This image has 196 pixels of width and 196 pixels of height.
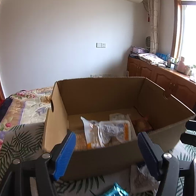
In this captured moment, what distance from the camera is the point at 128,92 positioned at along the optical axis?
377mm

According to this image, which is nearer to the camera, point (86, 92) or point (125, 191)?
point (125, 191)

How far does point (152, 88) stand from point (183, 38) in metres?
1.838

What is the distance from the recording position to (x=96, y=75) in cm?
209.0

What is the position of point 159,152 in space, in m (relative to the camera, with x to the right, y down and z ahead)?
(0.047, 0.041, 0.068)

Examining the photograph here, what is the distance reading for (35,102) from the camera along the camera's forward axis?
879 mm

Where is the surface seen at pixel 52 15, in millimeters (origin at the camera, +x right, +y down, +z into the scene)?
(-750, -1301, 1298)

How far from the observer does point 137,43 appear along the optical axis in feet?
6.505

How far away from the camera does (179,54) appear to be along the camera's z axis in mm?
1415

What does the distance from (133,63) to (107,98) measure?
181.3 centimetres

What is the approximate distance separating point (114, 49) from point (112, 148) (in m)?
2.064

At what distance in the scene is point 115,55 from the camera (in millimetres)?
1994

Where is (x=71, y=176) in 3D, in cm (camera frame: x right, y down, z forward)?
(-5.0, 13.7, 15.9)

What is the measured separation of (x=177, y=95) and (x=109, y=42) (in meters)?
1.424

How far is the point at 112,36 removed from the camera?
179.5 centimetres

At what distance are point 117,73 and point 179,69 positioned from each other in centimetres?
121.1

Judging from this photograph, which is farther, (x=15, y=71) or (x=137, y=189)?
(x=15, y=71)

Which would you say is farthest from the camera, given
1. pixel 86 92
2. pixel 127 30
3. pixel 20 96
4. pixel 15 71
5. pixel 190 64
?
pixel 127 30

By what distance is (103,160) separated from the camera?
0.472ft

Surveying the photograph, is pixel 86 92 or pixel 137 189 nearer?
pixel 137 189

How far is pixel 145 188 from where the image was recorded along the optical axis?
14.5 centimetres

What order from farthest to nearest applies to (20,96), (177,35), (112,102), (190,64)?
1. (177,35)
2. (190,64)
3. (20,96)
4. (112,102)

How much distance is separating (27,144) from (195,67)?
1775 millimetres
